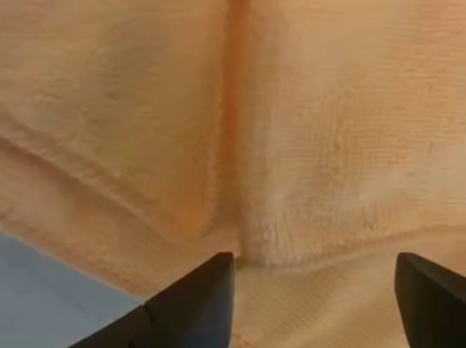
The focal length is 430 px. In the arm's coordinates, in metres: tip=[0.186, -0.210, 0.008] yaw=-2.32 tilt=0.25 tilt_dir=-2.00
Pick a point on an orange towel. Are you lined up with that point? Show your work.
Orange towel: pixel (316, 114)
Where the gripper would land: (301, 247)
Offset right in the image ~ 0.004 m
Offset up in the image ~ 0.038 m
Image right, in the arm's axes = (cos(yaw), sin(yaw)) = (cos(-2.32), sin(-2.32)) = (-0.681, -0.732)
Image up, in the arm's axes = (-sin(yaw), cos(yaw)) = (0.732, -0.681)
Move = offset right * image right + offset up * image up = 0.004 * (-0.681, -0.732) + 0.038 * (0.732, -0.681) = (0.025, -0.029) m
Target = tip + move = (0.186, -0.210) + (0.025, -0.029) = (0.211, -0.239) m
Length of the move = sqrt(0.025**2 + (-0.029)**2) = 0.038 m
Lined up (within 0.02 m)? 0.038 >= 0.02, so no
